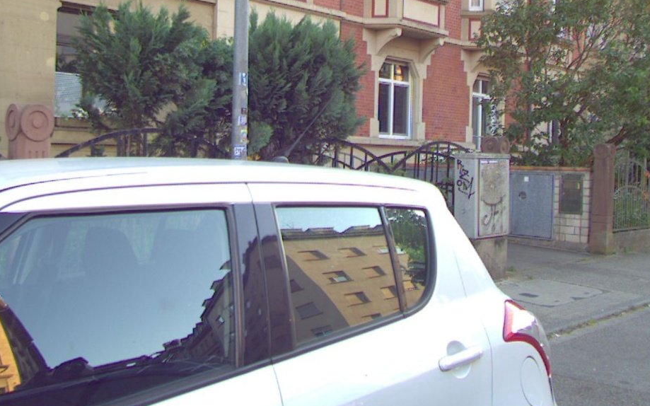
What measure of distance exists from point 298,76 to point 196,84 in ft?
4.34

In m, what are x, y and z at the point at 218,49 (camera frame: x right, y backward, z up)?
(-0.97, -6.26, 1.35)

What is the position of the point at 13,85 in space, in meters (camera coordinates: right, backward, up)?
(-4.90, -10.48, 1.77)

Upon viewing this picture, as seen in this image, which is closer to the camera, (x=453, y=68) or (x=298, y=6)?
(x=298, y=6)

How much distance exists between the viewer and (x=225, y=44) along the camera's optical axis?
6.39 meters

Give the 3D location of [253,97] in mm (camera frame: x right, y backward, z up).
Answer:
(-662, -6414, 943)

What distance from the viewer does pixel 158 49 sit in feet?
19.8

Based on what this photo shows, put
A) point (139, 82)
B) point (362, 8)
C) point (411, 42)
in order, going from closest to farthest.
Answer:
1. point (139, 82)
2. point (362, 8)
3. point (411, 42)

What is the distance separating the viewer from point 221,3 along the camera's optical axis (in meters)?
13.4

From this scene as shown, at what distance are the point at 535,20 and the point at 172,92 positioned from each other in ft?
32.2

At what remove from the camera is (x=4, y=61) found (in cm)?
1035

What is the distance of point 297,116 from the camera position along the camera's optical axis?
690 cm

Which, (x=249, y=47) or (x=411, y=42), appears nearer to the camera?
(x=249, y=47)

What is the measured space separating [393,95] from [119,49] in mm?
13093

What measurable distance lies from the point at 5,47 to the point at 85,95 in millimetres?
5312

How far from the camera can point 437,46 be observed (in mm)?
18961

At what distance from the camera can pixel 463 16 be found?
19.8m

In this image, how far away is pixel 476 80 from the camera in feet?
67.0

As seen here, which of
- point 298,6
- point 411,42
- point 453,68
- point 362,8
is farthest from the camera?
point 453,68

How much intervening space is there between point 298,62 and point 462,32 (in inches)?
567

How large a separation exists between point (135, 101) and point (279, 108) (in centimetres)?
155

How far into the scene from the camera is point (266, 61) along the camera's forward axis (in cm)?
641

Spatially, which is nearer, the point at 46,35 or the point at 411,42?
the point at 46,35
